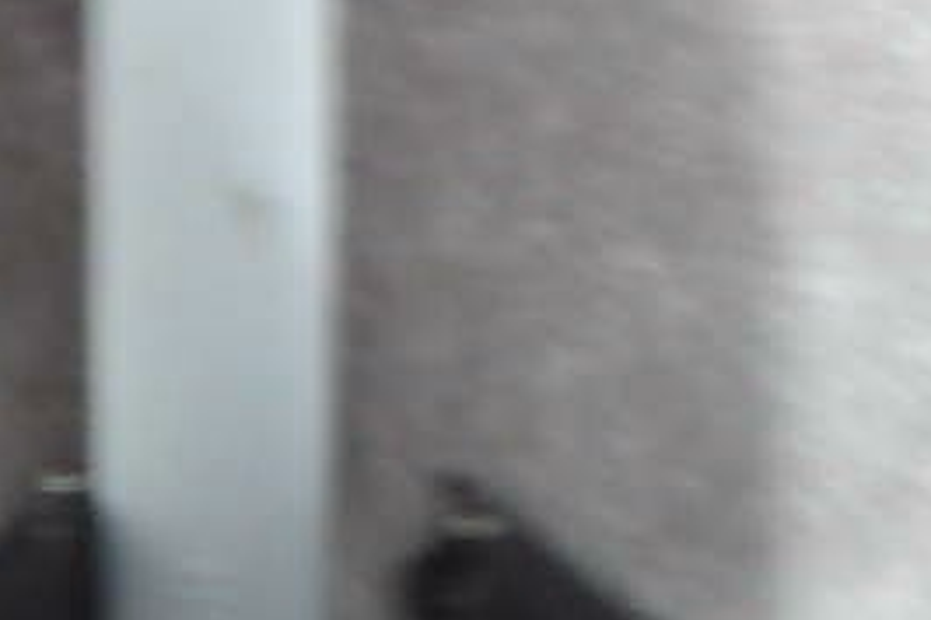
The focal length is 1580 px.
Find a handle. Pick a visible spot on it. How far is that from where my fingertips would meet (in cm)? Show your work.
Where the fingertips would meet: pixel (263, 530), depth: about 13.3 cm
Handle: pixel (208, 71), depth: about 12.2 cm
Forward = object depth - fingertip depth = 12.2 - 13.3 = -1.1 cm
Right of the fingertips: about -0.4 cm
Down from the fingertips: about -3.7 cm
Distance = sqrt(forward^2 + right^2 + down^2) = sqrt((-1.1)^2 + (-0.4)^2 + (-3.7)^2) = 3.9 cm
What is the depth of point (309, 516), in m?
0.124
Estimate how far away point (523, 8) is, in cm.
14.6
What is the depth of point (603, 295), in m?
0.144
